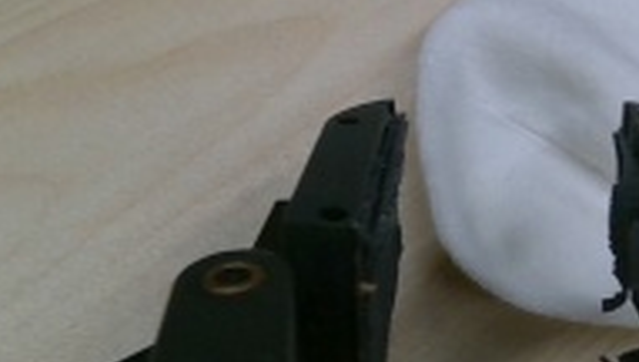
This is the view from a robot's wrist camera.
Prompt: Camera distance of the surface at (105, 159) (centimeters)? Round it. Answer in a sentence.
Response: Seen from the camera, the surface at (105, 159) lies at a depth of 14 centimeters.

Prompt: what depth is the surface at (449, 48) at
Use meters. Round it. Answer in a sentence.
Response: The surface at (449, 48) appears at a camera distance of 0.13 meters.

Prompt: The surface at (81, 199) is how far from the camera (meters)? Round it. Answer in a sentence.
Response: The distance from the camera to the surface at (81, 199) is 0.13 meters.

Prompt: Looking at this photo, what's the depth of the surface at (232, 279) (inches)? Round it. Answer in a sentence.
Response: The estimated depth of the surface at (232, 279) from the camera is 3 inches.

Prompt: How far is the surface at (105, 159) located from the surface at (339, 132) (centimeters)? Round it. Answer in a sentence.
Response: Between the surface at (105, 159) and the surface at (339, 132), the distance is 6 centimeters.

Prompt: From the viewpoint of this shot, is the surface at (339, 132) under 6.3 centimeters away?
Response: nope

